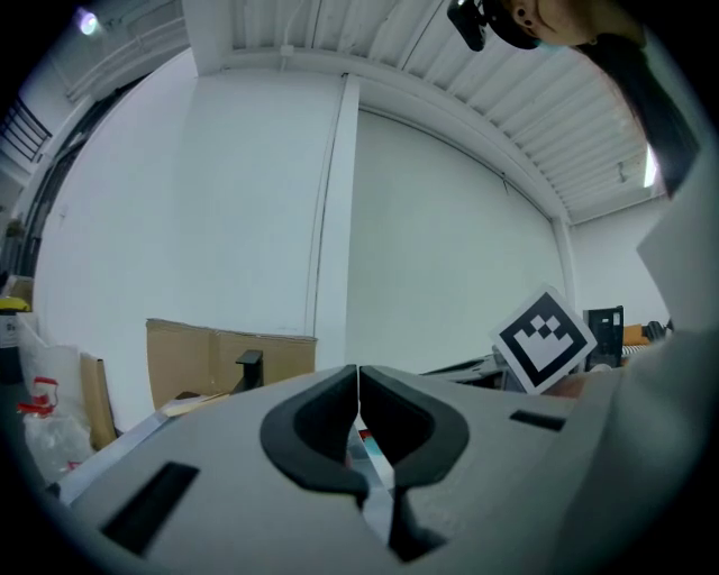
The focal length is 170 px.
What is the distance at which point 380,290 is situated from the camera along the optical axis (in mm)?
822

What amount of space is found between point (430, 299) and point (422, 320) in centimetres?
13.1

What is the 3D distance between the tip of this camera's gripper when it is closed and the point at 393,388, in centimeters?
3.6

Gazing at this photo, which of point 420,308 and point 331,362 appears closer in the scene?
point 331,362

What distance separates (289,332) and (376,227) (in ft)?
2.183

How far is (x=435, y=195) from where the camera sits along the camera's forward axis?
104.8 centimetres

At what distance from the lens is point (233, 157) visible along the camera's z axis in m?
0.518

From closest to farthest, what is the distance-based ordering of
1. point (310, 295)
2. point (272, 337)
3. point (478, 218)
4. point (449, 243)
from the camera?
point (272, 337), point (310, 295), point (449, 243), point (478, 218)

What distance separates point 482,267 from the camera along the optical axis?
1.093 m

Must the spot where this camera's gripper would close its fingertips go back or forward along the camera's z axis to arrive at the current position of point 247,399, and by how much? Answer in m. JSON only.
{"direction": "back", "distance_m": 0.051}

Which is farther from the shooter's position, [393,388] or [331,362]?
[331,362]

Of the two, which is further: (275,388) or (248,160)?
(248,160)

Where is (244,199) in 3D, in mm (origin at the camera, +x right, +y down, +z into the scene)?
(-424, -317, 519)

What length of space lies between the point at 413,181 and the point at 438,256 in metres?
0.541

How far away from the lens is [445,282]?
0.957 metres

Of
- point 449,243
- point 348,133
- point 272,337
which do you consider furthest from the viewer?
point 449,243

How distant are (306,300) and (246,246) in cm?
27.6

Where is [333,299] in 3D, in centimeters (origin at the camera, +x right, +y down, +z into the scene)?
(-8.2, 4.6, 53.0)

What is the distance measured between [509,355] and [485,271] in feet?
4.332

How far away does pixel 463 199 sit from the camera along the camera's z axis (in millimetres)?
1145

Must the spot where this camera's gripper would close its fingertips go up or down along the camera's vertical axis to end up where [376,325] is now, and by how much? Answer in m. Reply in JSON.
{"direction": "down", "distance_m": 0.138}

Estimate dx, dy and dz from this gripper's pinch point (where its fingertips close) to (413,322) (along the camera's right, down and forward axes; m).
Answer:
(0.280, 0.147, 0.743)

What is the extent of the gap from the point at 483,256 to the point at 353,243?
1.022 m

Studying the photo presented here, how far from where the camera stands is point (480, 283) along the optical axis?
1.062m

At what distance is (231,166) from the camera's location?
0.514 meters

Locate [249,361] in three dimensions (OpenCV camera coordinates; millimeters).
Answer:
(-236, 166, 313)

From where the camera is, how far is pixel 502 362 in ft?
0.356
